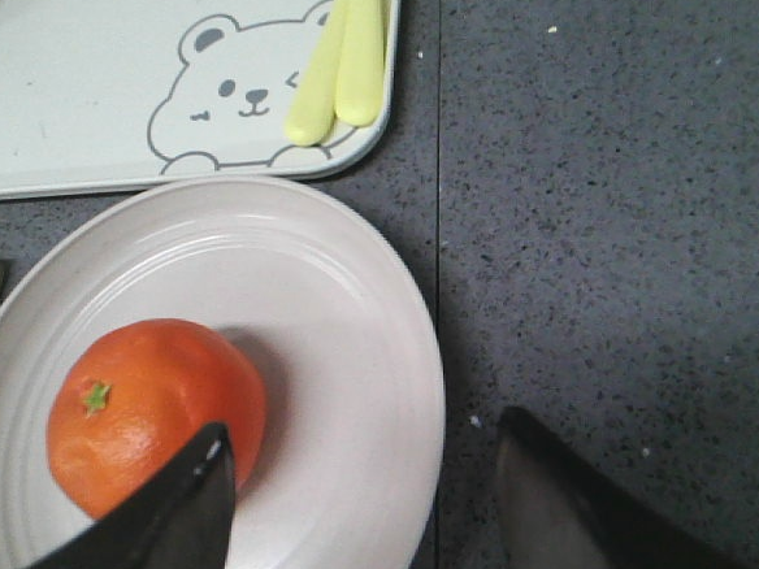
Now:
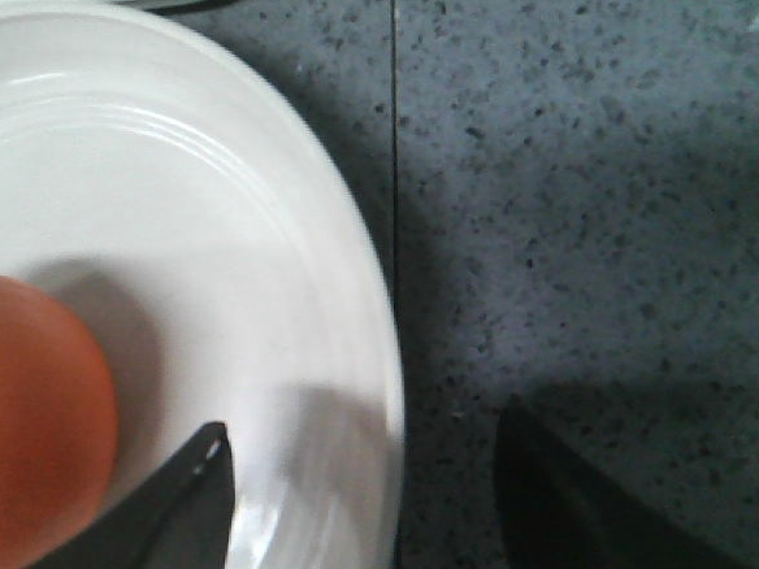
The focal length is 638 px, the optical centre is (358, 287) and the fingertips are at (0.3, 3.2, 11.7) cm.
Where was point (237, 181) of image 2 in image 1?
[342, 281]
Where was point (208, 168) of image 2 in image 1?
[324, 273]
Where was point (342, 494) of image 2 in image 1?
[406, 463]
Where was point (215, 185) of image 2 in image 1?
[327, 283]
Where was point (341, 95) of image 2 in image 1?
[405, 234]
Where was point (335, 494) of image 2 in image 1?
[401, 464]
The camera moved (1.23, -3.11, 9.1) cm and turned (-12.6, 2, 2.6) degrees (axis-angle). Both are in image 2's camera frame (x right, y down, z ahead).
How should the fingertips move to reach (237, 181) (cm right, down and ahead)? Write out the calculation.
Match in image 1: (342, 281)
Lens distortion: small
Without the rotation = (342, 281) rotated by (12.6, -2, -2.6) degrees = (315, 139)
Shift in x = 315 − 237 = 78 px
Pixels from centre = 315 − 358 = -43 px
Depth = (focal length × move right − pixels from centre × move ahead) / shift = (638 × 1.23 − (-43) × 9.1) / 78 = (784.74 − (-391.3)) / 78 = 1176.04 / 78 = 15.1 cm
Right of the camera = (x − centre x) × depth / focal length = (237 − 358) × 15.1 / 638 = -2.9 cm
Down from the camera = (y − centre y) × depth / focal length = (181 − 287) × 15.1 / 638 = -2.5 cm
Offset = (right, down, depth) − fingertips = (-2.9, -2.5, 15.1) − (0.3, 3.2, 11.7) = (-3.2, -5.7, 3.4) cm
Would the fingertips close on that exact spot? no
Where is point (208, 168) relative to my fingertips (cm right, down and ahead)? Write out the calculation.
Match in image 1: (324, 273)
Lens distortion: small
Without the rotation = (324, 273) rotated by (12.6, -2, -2.6) degrees = (296, 132)
Shift in x = 296 − 208 = 88 px
Pixels from centre = 296 − 358 = -62 px
Depth = (focal length × move right − pixels from centre × move ahead) / shift = (638 × 1.23 − (-62) × 9.1) / 88 = (784.74 − (-564.2)) / 88 = 1348.94 / 88 = 15.3 cm
Right of the camera = (x − centre x) × depth / focal length = (208 − 358) × 15.3 / 638 = -3.6 cm
Down from the camera = (y − centre y) × depth / focal length = (168 − 287) × 15.3 / 638 = -2.9 cm
Offset = (right, down, depth) − fingertips = (-3.6, -2.9, 15.3) − (0.3, 3.2, 11.7) = (-3.9, -6.1, 3.6) cm
Would the fingertips close on that exact spot? no
